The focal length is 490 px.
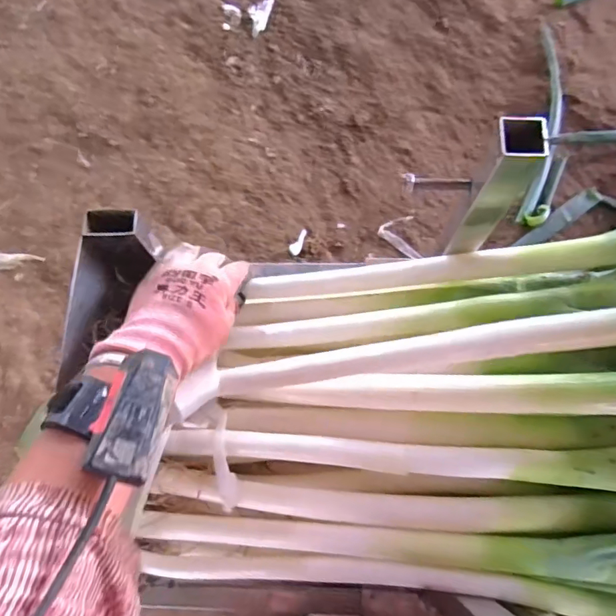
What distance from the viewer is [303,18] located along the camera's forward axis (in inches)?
34.42

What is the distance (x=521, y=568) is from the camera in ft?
1.037

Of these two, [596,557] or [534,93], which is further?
[534,93]

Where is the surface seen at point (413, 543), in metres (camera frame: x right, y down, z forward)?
(0.074, 0.168, 0.334)

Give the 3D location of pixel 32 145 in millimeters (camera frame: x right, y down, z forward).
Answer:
(-442, -255, 790)

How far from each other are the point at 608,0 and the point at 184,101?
29.11 inches

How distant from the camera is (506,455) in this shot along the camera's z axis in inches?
12.90

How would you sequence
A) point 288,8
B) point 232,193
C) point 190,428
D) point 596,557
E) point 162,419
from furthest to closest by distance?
point 288,8 → point 232,193 → point 190,428 → point 596,557 → point 162,419

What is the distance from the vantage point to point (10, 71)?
0.848 meters

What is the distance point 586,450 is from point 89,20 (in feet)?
3.233

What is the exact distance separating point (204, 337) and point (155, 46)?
0.701m

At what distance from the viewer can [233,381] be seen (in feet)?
1.158

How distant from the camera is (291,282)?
0.425 meters

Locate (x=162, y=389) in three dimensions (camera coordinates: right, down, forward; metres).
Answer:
(-0.081, 0.046, 0.264)

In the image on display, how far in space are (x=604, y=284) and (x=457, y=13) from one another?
70.7 cm

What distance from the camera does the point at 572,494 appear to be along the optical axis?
1.038 feet

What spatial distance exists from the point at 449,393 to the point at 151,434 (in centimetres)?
19.8

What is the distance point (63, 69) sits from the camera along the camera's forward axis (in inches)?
33.52

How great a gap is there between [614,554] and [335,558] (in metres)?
0.183

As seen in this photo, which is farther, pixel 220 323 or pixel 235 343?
pixel 235 343

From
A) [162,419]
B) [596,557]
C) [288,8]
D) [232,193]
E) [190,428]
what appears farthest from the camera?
[288,8]

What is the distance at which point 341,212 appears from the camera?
2.477 feet

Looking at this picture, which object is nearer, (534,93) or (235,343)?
(235,343)
